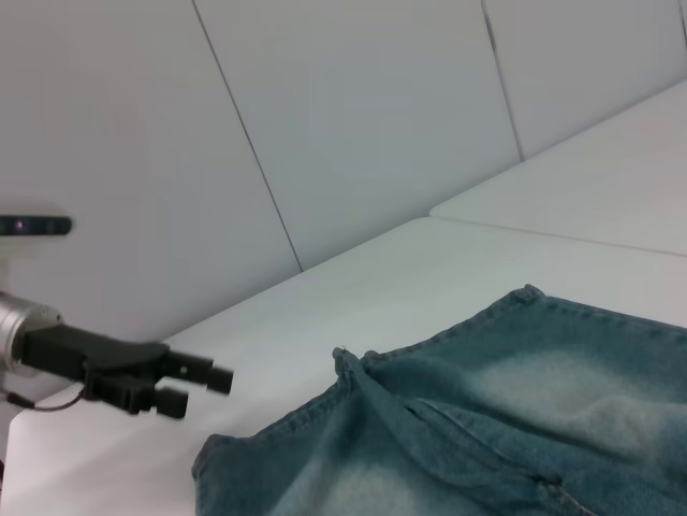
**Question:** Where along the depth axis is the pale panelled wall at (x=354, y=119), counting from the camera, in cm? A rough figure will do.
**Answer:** 89 centimetres, roughly.

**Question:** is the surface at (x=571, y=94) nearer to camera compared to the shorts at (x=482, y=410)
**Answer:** No

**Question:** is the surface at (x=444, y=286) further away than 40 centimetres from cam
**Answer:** Yes

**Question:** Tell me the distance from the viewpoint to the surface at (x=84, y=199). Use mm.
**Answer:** Maybe 779 millimetres.

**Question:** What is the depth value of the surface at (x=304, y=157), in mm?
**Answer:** I'd estimate 879 millimetres.

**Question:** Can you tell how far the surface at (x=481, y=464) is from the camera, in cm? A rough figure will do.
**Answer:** Approximately 37 centimetres.

